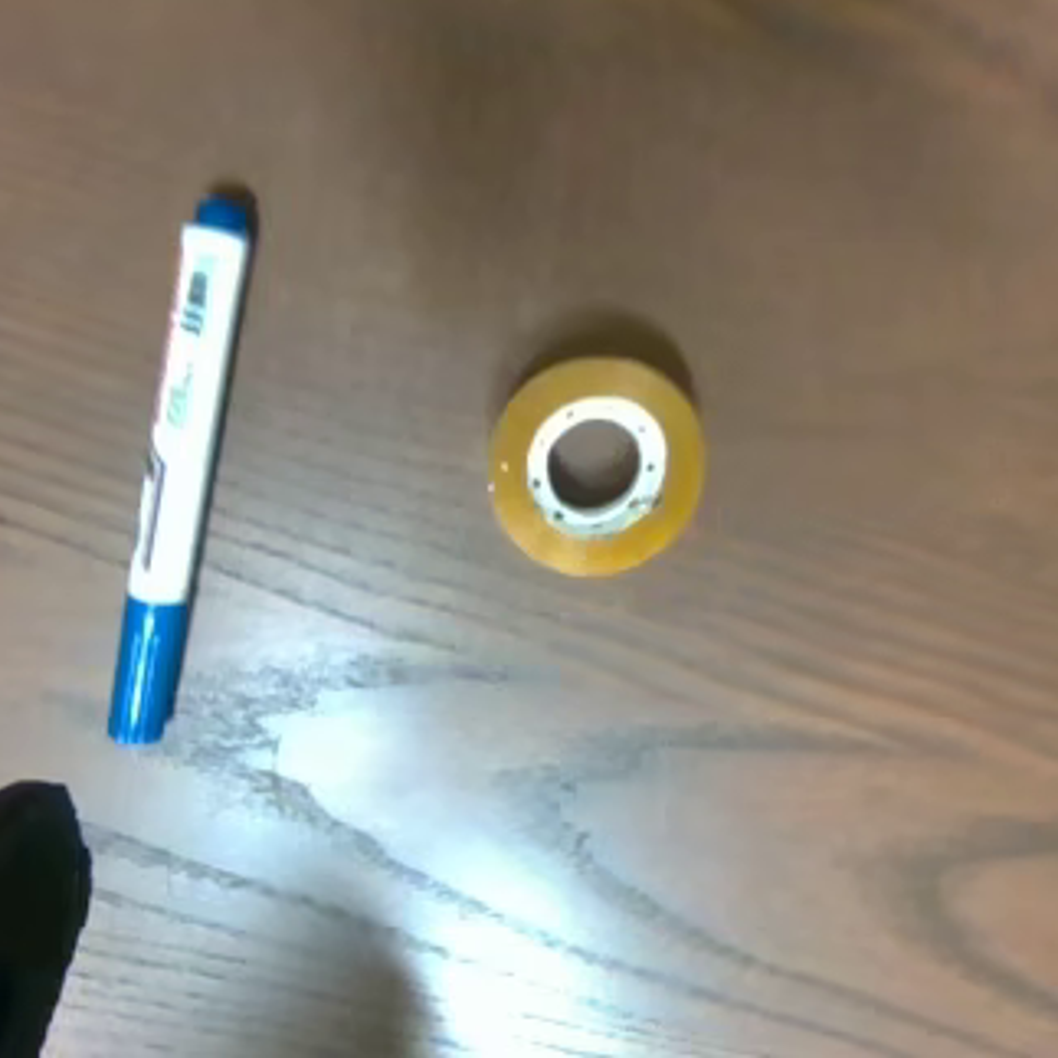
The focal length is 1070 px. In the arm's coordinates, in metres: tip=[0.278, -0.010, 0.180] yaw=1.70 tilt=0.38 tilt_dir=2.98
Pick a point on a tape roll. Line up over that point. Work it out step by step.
Tape roll: at (594, 470)
Where the gripper would land: (483, 531)
Gap right in the picture: about 0.029 m
Gap up in the picture: about 0.016 m
Picture right, in the arm's axes = (cos(yaw), sin(yaw)) = (cos(1.70), sin(1.70)) = (-0.129, 0.992)
Picture up, in the arm's axes = (-sin(yaw), cos(yaw)) = (-0.992, -0.129)
Move = gap right * picture right + gap up * picture up = 0.029 * (-0.129, 0.992) + 0.016 * (-0.992, -0.129) = (-0.020, 0.027) m
Target = tip + move = (0.278, -0.010) + (-0.020, 0.027) = (0.258, 0.017) m
Distance to move = sqrt((-0.020)^2 + 0.027^2) = 0.034 m
Already lined up (within 0.02 m)? 0.034 >= 0.02, so no
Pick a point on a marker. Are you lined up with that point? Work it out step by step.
Marker: at (175, 470)
Where the gripper would land: (483, 531)
Gap right in the picture: about -0.076 m
Gap up in the picture: about 0.018 m
Picture right, in the arm's axes = (cos(yaw), sin(yaw)) = (cos(1.70), sin(1.70)) = (-0.129, 0.992)
Picture up, in the arm's axes = (-sin(yaw), cos(yaw)) = (-0.992, -0.129)
Move = gap right * picture right + gap up * picture up = -0.076 * (-0.129, 0.992) + 0.018 * (-0.992, -0.129) = (-0.008, -0.078) m
Target = tip + move = (0.278, -0.010) + (-0.008, -0.078) = (0.270, -0.088) m
Distance to move = sqrt((-0.008)^2 + (-0.078)^2) = 0.078 m
Lined up (within 0.02 m)? 0.078 >= 0.02, so no
